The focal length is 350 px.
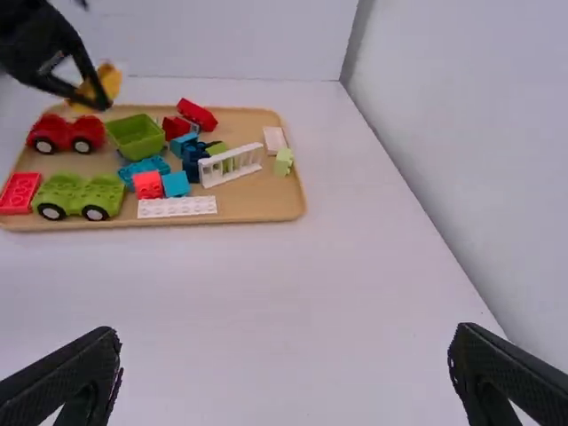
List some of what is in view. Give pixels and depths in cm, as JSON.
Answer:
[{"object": "green bin", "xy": [136, 137], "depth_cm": 50.1}]

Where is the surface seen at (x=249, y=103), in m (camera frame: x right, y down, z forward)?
(-0.068, -0.217, 0.665)

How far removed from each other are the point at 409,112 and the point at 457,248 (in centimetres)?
24.4

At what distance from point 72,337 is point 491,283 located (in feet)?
1.575

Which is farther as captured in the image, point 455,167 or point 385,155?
point 385,155

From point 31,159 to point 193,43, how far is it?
359mm

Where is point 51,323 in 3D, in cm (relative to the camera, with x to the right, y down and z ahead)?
(-22.5, 10.2, 33.2)

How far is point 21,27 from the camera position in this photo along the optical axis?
0.920ft

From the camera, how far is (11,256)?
1.224 feet

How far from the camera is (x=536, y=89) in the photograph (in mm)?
373

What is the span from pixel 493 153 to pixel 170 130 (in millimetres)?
450

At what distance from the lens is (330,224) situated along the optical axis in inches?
18.73

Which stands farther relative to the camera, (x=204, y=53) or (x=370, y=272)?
(x=204, y=53)

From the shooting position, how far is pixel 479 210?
1.496 feet

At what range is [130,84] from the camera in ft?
2.138

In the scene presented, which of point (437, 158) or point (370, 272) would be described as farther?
point (437, 158)

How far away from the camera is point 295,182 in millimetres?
519

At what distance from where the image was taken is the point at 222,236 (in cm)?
43.5
